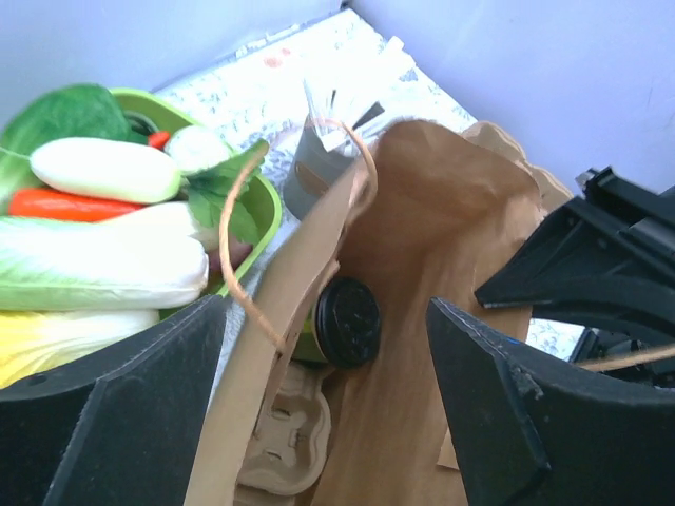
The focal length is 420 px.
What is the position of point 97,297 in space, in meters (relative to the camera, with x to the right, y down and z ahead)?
(-0.196, 0.035, 0.347)

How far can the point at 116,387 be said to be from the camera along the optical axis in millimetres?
76

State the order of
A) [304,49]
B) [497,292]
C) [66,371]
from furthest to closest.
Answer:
[304,49] > [497,292] > [66,371]

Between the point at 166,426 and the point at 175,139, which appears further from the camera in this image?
the point at 175,139

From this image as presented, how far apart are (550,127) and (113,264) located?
754 mm

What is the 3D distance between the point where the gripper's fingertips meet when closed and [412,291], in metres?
0.22

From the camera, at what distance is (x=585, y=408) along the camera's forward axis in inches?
2.32

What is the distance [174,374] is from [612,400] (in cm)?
9.2

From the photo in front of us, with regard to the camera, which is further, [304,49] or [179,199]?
[304,49]

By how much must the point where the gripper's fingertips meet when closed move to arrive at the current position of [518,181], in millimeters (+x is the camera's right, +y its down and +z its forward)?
(127, -68, 125)

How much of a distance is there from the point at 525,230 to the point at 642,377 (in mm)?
455

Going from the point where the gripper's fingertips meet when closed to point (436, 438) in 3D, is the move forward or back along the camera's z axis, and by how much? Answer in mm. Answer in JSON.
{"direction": "forward", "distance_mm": 91}

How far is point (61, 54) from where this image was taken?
47.3cm

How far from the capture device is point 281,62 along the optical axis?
2.320 ft

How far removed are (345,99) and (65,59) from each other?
0.33 metres

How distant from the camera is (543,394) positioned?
2.77 inches

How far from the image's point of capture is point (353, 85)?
48.6 cm

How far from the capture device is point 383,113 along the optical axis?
489mm

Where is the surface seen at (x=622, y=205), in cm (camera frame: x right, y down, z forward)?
(15.5, -2.7, 21.5)

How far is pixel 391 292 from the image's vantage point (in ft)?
1.27

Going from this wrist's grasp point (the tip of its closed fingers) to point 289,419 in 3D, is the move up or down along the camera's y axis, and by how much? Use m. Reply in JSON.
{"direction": "down", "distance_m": 0.158}

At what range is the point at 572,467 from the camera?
64mm

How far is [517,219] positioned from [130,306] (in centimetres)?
32.4

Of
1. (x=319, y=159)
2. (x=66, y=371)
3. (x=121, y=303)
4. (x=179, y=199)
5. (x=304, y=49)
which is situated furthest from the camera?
(x=304, y=49)

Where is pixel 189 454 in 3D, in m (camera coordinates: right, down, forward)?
(-0.039, 0.056, 0.116)

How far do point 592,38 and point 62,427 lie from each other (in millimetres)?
814

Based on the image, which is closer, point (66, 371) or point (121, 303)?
point (66, 371)
